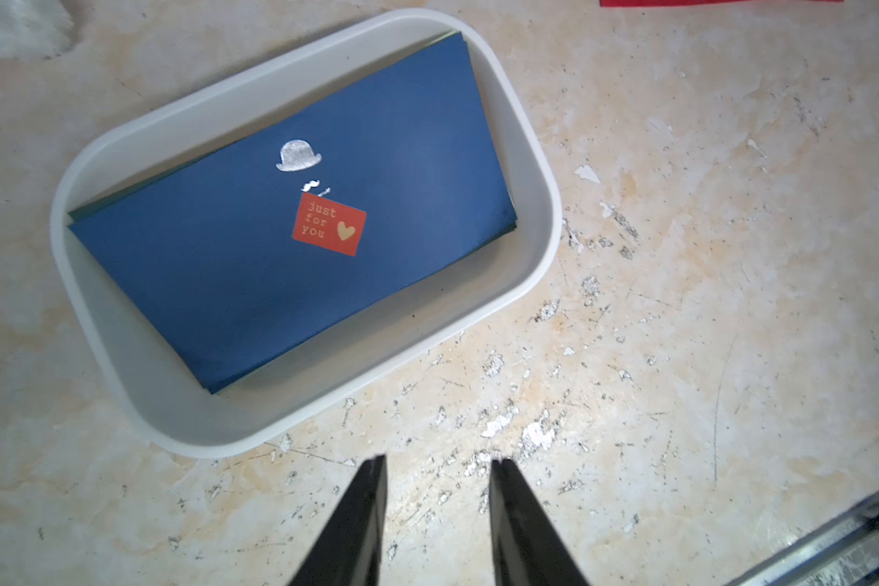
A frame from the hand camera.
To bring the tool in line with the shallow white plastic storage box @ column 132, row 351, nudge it left.
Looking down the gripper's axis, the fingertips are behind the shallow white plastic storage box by 84 mm.
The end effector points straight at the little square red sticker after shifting 64 mm to the left and 16 mm up.
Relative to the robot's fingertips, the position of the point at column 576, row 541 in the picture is lower.
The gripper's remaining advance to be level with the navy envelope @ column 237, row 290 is 113 mm.
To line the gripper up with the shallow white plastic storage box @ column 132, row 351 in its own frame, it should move 157 mm to the left and 29 mm down.
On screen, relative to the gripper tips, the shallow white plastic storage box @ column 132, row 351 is higher.
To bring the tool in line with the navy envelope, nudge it left.
